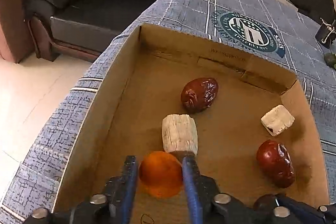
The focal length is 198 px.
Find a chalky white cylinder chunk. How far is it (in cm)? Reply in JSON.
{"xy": [179, 133], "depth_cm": 13.9}
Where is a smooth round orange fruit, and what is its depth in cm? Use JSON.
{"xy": [161, 178], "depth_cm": 11.6}
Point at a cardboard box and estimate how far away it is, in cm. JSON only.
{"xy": [84, 138], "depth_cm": 11.9}
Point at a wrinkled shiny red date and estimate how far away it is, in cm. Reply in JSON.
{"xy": [276, 163], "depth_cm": 14.0}
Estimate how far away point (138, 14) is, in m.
0.981
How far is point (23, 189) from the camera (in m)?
0.120
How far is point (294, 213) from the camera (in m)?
0.110
